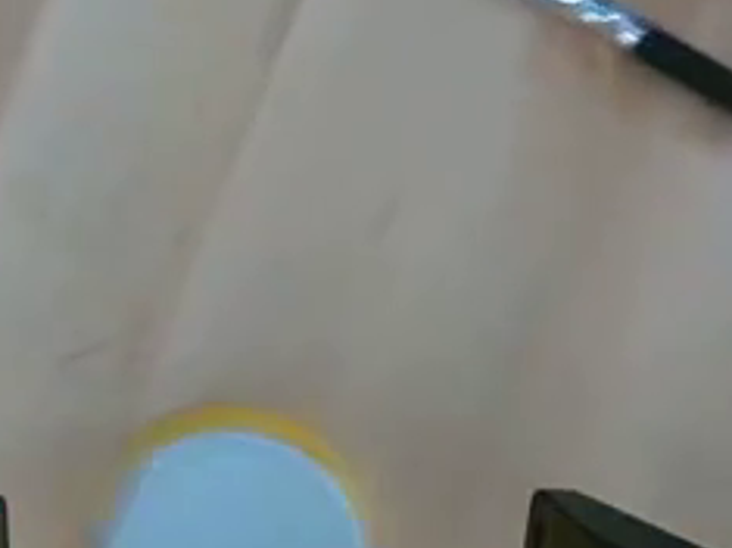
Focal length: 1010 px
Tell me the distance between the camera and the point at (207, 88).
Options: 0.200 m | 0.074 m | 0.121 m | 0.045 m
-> 0.200 m
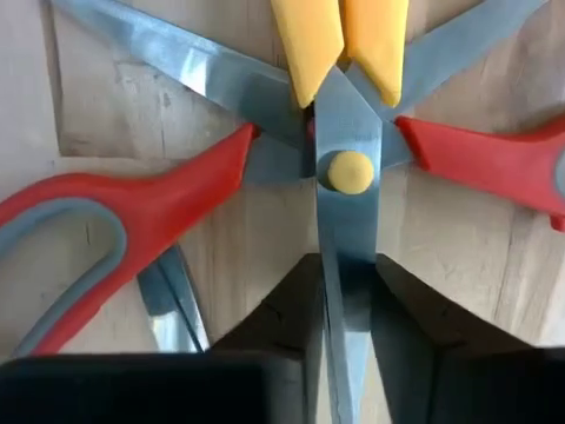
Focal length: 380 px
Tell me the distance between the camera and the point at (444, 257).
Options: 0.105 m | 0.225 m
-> 0.105 m
